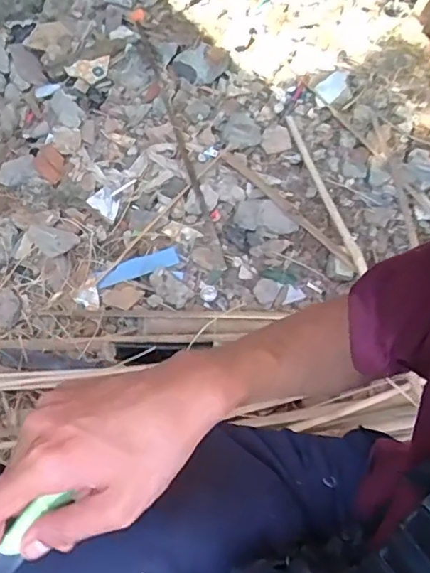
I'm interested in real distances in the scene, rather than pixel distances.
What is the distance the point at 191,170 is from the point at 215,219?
0.474 ft

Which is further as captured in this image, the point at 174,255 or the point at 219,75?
the point at 219,75

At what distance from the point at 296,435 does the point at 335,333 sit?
226 mm

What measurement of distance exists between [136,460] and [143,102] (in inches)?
50.06

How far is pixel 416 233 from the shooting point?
4.471 ft

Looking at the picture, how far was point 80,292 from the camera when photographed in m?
1.11

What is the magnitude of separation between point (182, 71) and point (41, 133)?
1.416ft

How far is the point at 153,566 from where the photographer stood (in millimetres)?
428

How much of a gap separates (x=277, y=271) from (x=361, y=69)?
82.5 cm

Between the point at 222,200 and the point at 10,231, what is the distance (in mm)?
491

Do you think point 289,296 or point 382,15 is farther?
point 382,15

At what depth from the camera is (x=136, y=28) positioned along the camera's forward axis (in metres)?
1.65

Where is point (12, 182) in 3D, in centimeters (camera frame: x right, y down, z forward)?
(-47.2, -24.2, 122.8)

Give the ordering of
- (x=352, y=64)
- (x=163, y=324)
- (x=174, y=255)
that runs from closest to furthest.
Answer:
(x=163, y=324) < (x=174, y=255) < (x=352, y=64)

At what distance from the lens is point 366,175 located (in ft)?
4.72

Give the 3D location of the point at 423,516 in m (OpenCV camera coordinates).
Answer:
(0.112, 0.127, 0.331)

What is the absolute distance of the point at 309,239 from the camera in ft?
4.19

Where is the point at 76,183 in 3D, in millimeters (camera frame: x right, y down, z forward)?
(-329, -245, 1267)

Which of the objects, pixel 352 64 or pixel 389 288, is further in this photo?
pixel 352 64

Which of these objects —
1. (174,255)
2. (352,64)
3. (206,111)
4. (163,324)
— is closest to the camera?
(163,324)

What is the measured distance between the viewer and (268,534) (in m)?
0.48

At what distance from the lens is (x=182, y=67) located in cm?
150.4

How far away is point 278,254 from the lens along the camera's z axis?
1.26 meters
